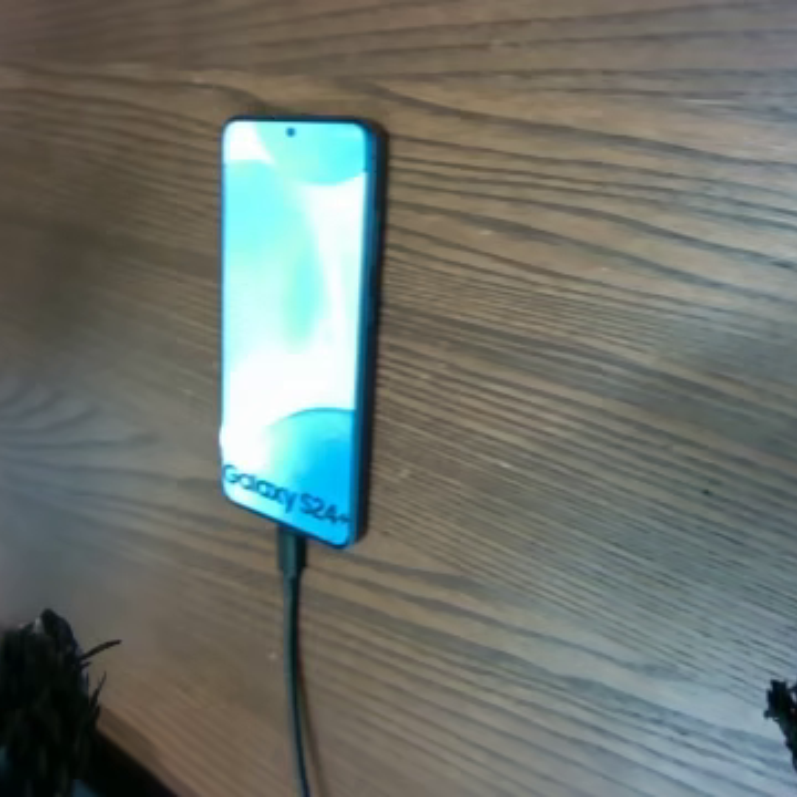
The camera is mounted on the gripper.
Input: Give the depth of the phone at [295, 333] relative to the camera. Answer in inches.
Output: about 10.6 in
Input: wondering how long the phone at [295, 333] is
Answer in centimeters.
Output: about 15.4 cm
